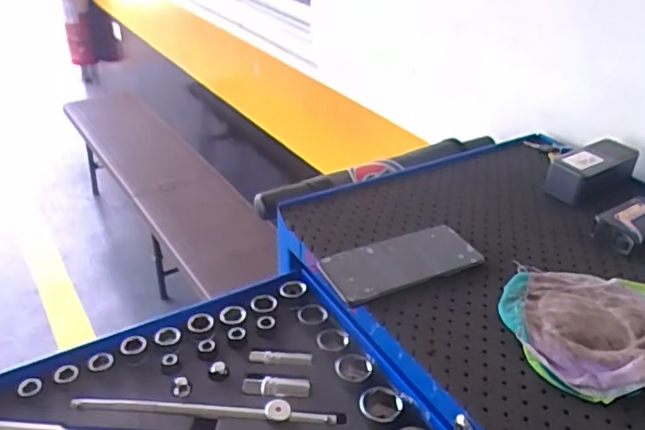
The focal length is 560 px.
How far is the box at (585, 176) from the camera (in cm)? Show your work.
Edge pixels: (545, 192), (632, 147)
Physical span ≈ 12.6 cm
Span in pixels = √((632 − 545)² + (192 − 147)²) = 98 px
Distance = focal length × physical span / span in pixels = 560 × 12.6 / 98 = 72.0 cm
